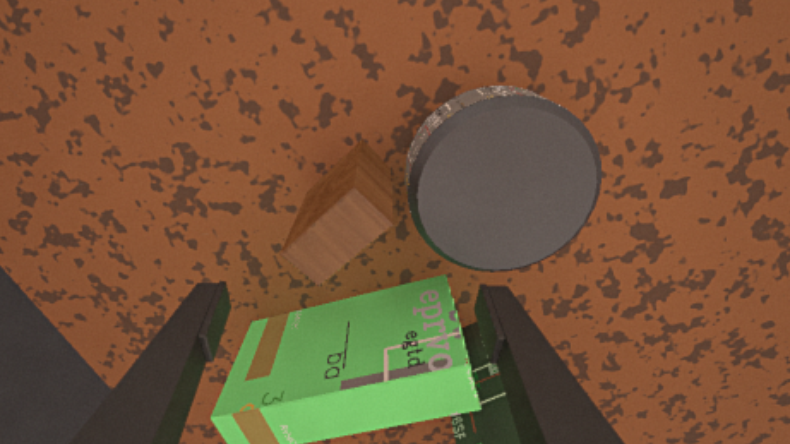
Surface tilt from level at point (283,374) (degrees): 90
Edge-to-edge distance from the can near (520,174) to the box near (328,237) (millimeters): 7
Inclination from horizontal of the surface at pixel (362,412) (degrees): 0
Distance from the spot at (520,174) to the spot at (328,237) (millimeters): 87
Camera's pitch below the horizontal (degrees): 64
